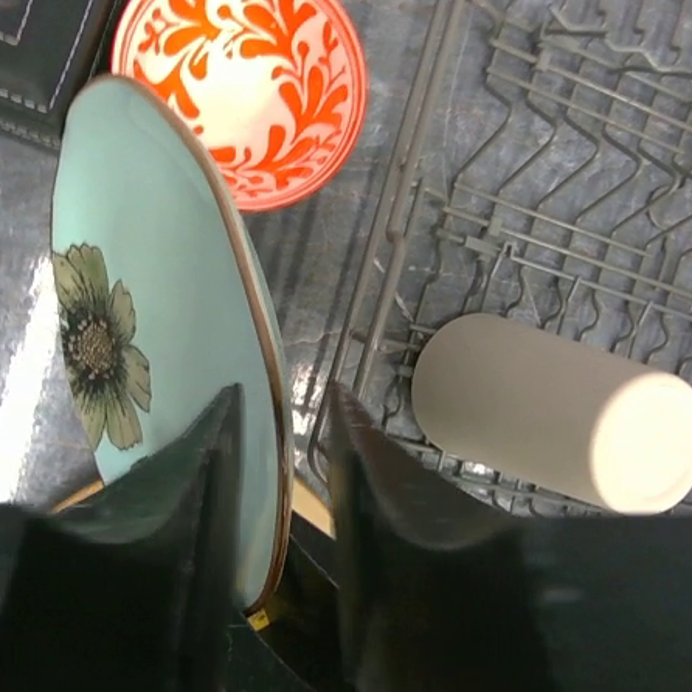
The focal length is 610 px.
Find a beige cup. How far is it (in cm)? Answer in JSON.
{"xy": [573, 419], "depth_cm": 24.6}
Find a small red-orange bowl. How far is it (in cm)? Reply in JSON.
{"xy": [236, 33], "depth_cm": 30.1}
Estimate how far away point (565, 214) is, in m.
0.382
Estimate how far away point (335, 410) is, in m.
0.124
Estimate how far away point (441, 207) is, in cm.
36.0
